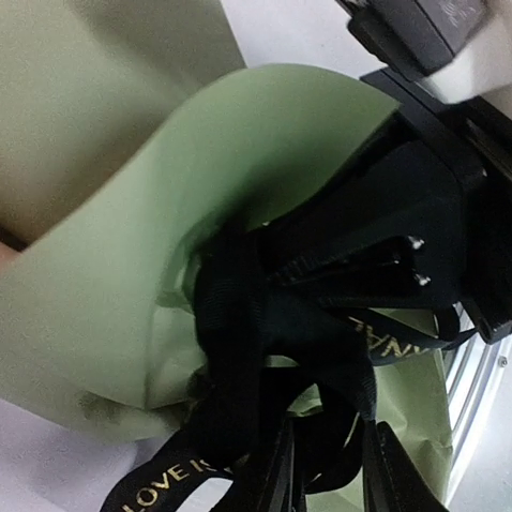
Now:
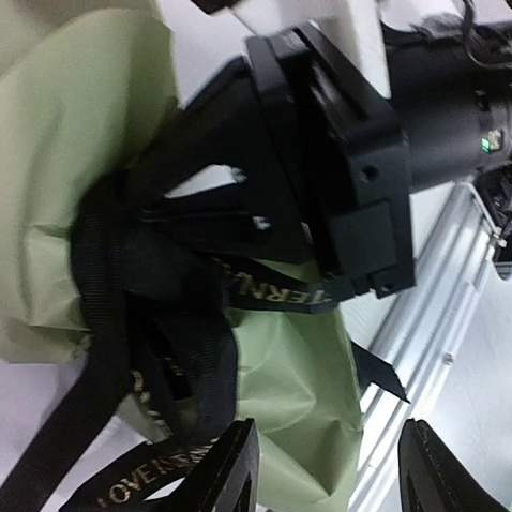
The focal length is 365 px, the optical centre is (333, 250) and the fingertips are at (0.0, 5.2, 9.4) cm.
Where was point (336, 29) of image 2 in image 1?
[508, 95]
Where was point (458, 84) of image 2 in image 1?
out of view
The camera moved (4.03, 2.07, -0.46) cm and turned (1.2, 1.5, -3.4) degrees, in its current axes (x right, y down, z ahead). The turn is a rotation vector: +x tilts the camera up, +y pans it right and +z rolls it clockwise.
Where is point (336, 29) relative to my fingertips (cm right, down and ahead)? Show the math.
In image 1: (508, 95)
Lens distortion: too large to triangulate
Depth ≈ 7.8 cm
Right of the camera ≈ 0.1 cm
Down from the camera ≈ -5.4 cm
Offset = (right, down, depth) - fingertips = (0.1, -5.4, 7.8) - (0.0, 5.2, 9.4) = (0.1, -10.6, -1.6) cm
Between the fingers? no
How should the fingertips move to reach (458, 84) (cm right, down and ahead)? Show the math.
In image 1: out of view, so can't triangulate
Depth ≈ 9.7 cm
Right of the camera ≈ 3.7 cm
Down from the camera ≈ -4.9 cm
Offset = (right, down, depth) - fingertips = (3.7, -4.9, 9.7) - (0.0, 5.2, 9.4) = (3.7, -10.1, 0.3) cm
Between the fingers? no
